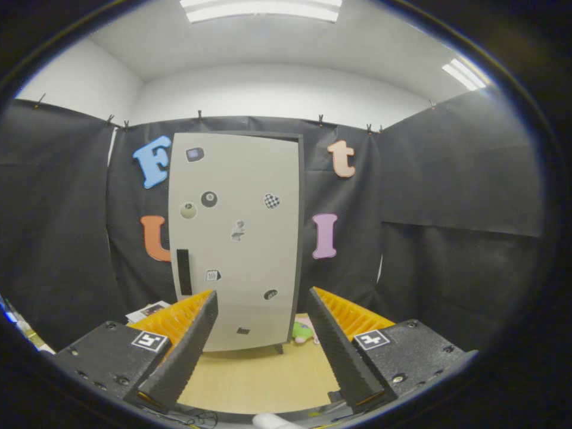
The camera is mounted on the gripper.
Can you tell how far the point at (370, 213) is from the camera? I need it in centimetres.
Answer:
120.7
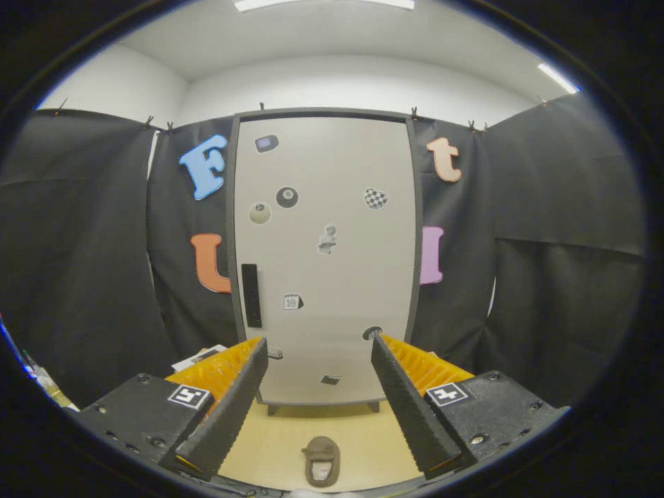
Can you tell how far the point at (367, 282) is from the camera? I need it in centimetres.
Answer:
45.5
